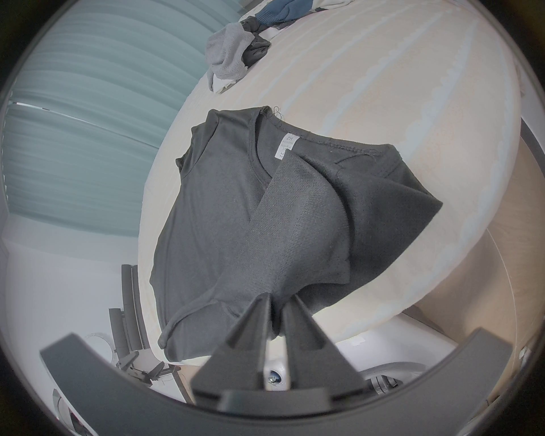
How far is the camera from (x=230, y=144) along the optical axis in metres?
0.215

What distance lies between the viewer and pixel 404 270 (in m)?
0.077

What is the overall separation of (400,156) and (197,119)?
561 mm

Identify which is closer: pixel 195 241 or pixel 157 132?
pixel 195 241

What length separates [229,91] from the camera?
0.976 ft

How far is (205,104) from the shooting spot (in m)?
0.416

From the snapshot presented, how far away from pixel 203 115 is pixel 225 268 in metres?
0.464

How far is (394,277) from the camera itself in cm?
8.0

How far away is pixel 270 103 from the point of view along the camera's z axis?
0.187 metres

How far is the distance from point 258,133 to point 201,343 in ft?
1.088

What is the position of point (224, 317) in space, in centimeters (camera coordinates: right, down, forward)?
(-5.9, 12.4, 15.9)

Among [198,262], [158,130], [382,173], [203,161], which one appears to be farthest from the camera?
[158,130]

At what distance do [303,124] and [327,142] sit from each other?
0.044m

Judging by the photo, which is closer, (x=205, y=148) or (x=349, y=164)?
(x=349, y=164)

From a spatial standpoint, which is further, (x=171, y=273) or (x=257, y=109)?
(x=171, y=273)

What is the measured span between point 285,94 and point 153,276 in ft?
1.950

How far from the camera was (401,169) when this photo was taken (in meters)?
0.079

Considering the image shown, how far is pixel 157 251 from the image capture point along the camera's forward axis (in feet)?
1.193

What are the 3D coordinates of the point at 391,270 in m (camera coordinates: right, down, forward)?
(0.083, 0.036, 0.081)

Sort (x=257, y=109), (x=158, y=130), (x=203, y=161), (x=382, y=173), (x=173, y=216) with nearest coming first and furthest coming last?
(x=382, y=173), (x=257, y=109), (x=203, y=161), (x=173, y=216), (x=158, y=130)

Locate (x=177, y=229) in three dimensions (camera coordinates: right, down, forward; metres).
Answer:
(-0.211, 0.025, 0.294)

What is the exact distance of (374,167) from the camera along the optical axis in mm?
93

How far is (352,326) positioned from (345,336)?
1.3cm
